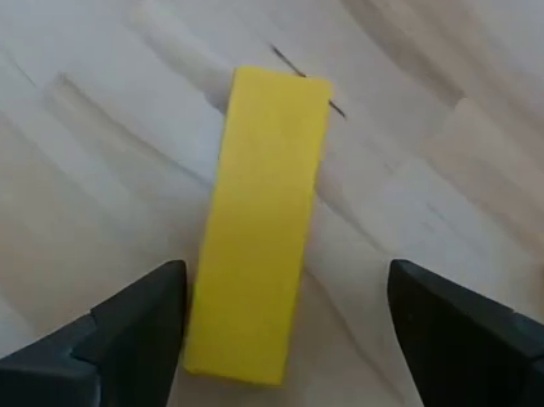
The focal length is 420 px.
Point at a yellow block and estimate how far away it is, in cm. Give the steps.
Pixel: (246, 283)
Edges: (230, 377), (283, 74)
Apparent size = sqrt((283 - 230)**2 + (377 - 74)**2) = 308 px
True size ~ 7.8 cm
Depth = focal length * true size / apparent size = 420 * 7.8 / 308 = 10.6 cm
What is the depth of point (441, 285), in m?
0.087
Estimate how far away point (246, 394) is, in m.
0.113
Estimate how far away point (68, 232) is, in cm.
11.5
